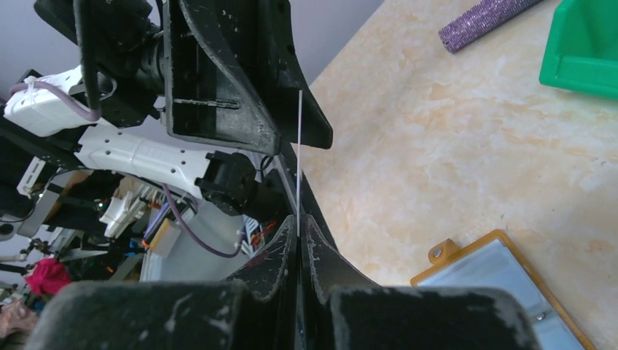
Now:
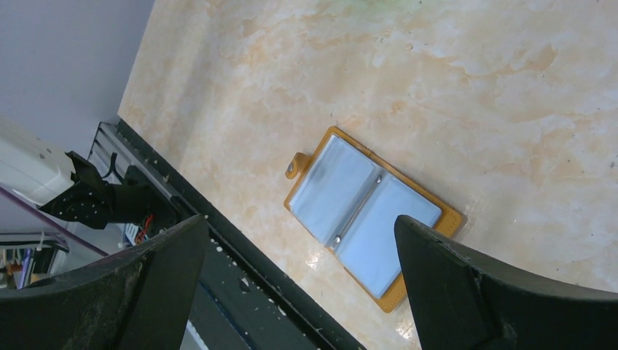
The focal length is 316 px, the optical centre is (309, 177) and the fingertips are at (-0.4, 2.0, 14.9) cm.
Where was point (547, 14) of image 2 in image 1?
out of view
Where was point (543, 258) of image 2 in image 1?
out of view
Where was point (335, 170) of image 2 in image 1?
[486, 277]
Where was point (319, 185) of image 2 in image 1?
[461, 282]
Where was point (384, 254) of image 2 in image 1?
out of view
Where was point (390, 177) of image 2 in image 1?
[560, 323]
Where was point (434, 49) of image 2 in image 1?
out of view
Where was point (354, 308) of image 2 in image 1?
out of view
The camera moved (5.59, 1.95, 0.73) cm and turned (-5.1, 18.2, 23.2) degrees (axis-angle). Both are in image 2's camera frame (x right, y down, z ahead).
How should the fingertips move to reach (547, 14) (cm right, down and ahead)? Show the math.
Match in image 1: out of view, so can't triangulate
Depth ≈ 23.2 cm
Right of the camera ≈ 17.8 cm
Down from the camera ≈ -12.1 cm
From the fingertips = (right, down, depth) - fingertips = (17.8, -12.1, 23.2) - (-0.4, 2.0, 14.9) = (18.2, -14.1, 8.3) cm
If I closed now, would that point be between the fingertips? no
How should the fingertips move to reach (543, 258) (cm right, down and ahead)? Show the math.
Match in image 1: out of view, so can't triangulate
Depth ≈ 21.7 cm
Right of the camera ≈ 16.3 cm
Down from the camera ≈ 5.7 cm
From the fingertips = (right, down, depth) - fingertips = (16.3, 5.7, 21.7) - (-0.4, 2.0, 14.9) = (16.7, 3.7, 6.8) cm
If I closed now, would that point be between the fingertips? no
